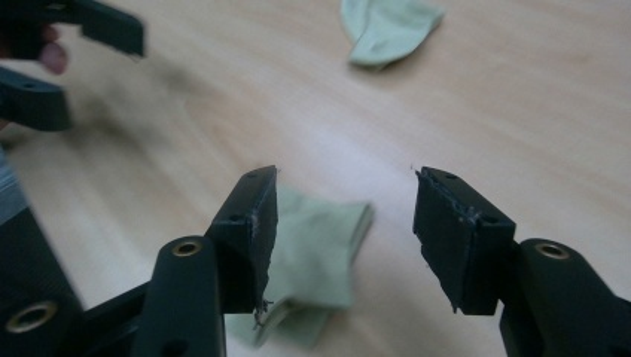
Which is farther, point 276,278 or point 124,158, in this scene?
point 124,158

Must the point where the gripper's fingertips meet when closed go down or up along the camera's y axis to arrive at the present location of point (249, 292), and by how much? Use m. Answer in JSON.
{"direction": "down", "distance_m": 0.020}

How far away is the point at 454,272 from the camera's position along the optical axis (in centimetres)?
7.8

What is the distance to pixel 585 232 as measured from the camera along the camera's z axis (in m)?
0.171

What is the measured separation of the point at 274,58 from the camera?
271mm

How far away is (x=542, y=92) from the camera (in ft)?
0.730

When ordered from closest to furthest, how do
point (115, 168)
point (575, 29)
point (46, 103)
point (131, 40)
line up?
point (46, 103) < point (131, 40) < point (115, 168) < point (575, 29)

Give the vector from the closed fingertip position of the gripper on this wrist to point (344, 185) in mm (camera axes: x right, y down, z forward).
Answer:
(10, -2, 89)

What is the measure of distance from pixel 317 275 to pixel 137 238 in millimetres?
113

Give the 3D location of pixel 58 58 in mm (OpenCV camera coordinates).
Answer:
(-167, -78, 209)

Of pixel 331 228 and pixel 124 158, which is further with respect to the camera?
pixel 124 158

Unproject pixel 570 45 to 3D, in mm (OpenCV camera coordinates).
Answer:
(194, -101, 243)

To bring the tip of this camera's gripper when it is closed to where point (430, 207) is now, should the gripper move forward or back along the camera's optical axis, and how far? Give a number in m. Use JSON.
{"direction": "back", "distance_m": 0.021}

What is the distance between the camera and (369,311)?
0.162 meters

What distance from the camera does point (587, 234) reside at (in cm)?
17.0

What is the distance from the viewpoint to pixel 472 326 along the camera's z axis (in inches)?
6.05

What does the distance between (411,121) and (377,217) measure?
0.253ft

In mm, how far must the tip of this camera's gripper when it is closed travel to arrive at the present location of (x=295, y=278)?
78

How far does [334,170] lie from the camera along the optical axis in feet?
0.681

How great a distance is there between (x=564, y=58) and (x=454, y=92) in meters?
0.089

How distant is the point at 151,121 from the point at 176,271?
0.219 meters

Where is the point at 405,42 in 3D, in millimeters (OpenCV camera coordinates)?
(67, -100, 237)

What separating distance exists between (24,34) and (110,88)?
0.264ft

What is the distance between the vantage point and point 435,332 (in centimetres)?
15.4

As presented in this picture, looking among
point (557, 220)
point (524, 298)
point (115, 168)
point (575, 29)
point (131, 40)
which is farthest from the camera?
point (575, 29)

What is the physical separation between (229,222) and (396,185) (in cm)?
14.3

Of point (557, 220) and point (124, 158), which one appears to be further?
point (124, 158)
